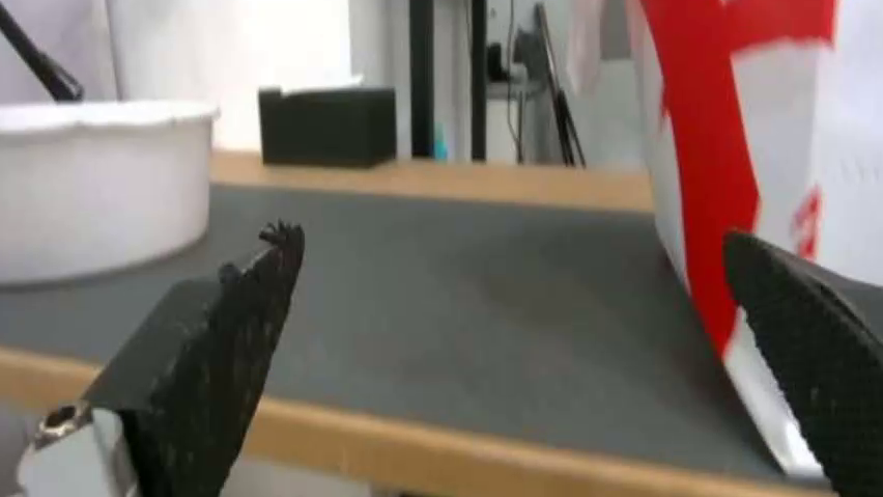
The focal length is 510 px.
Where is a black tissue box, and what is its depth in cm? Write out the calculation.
Pixel: (333, 126)
Opposite edges: (262, 129), (395, 126)
Span in pixels = √((395 - 262)² + (129 - 126)²) = 133 px
Real span ≈ 22.3 cm
Distance = focal length × real span / span in pixels = 510 × 22.3 / 133 = 85.5 cm
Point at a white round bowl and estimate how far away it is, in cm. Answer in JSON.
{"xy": [87, 188], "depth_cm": 37.6}
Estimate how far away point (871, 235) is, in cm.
20.4
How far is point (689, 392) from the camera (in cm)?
28.8
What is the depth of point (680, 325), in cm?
35.4
